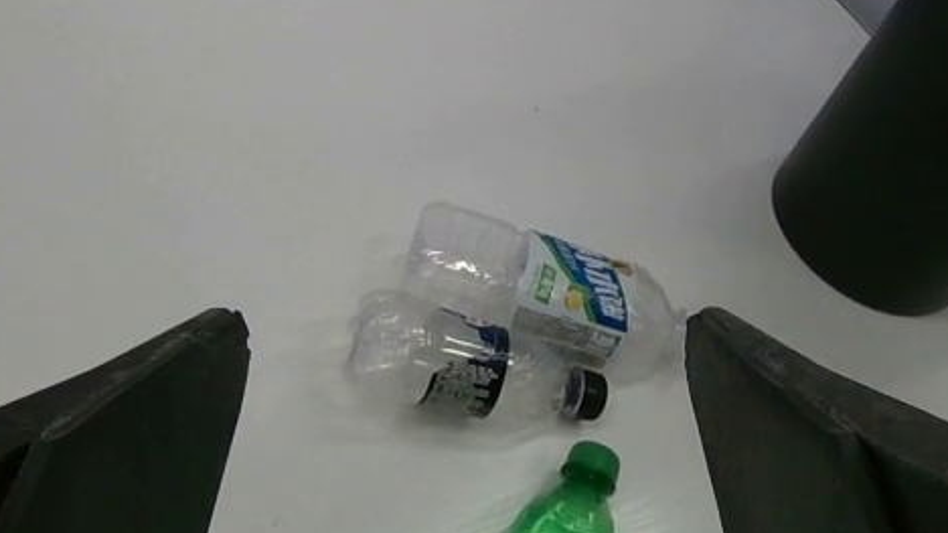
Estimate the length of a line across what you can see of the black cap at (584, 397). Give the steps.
Real size ≈ 3.0 cm
Endpoints: (580, 421), (590, 371)
Size in the image = √((590 - 580)² + (421 - 371)²) = 51 px
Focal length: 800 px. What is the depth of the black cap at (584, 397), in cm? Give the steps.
Distance from the camera = focal length × real size / size in the image = 800 × 3.0 / 51 = 47.1 cm
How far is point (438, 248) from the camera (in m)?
0.47
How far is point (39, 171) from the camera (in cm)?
50.2
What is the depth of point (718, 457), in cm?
13.3
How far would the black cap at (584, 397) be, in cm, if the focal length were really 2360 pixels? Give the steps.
Distance from the camera = focal length × real size / size in the image = 2360 × 3.0 / 51 = 138.8 cm
